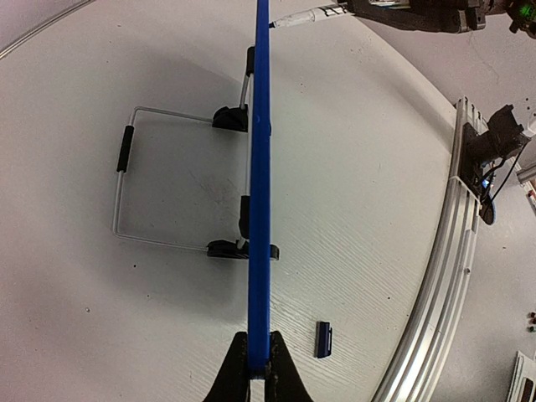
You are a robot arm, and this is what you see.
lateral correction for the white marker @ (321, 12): right
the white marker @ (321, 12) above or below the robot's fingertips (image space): above
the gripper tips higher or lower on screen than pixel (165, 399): higher
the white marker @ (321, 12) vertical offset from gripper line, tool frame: 13.0 cm up
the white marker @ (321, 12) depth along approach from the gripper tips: 14.4 cm
